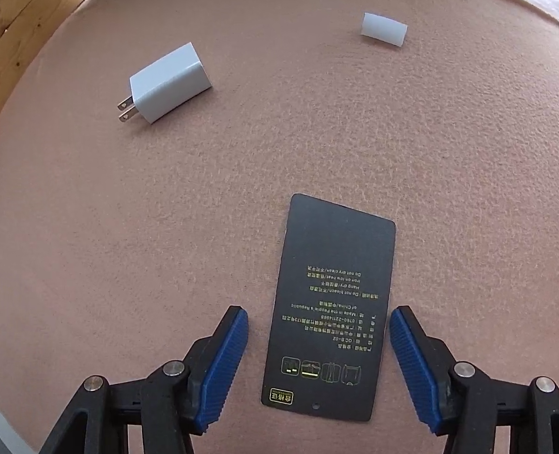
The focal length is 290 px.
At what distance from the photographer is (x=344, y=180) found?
5.32 inches

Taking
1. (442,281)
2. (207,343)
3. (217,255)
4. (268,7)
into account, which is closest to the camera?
(207,343)

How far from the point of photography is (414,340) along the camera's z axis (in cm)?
8.5

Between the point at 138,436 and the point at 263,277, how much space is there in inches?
4.81

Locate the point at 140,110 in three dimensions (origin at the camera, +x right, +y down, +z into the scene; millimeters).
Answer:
(-86, -70, 153)

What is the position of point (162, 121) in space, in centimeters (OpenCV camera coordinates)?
(-7.6, -6.7, 16.7)

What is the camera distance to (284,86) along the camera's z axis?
0.515 ft

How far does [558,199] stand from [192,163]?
0.214 metres

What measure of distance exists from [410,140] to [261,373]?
13.5 centimetres

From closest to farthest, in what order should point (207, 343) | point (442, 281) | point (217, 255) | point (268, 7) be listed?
1. point (207, 343)
2. point (442, 281)
3. point (217, 255)
4. point (268, 7)

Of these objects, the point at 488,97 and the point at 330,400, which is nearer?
the point at 330,400

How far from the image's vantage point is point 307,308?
12.2cm

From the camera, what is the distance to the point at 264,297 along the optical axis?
12.8cm

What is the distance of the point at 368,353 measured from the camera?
0.368ft

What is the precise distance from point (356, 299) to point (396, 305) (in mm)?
18

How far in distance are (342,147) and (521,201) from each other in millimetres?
103

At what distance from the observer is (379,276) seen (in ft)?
0.394

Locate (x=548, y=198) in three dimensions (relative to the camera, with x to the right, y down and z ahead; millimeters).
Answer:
(150, -18, 112)

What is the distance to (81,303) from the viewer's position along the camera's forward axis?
0.146 m

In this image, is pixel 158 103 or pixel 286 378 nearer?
pixel 286 378

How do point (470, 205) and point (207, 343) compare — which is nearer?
point (207, 343)

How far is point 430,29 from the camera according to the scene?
155mm

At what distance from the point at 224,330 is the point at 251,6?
0.773ft
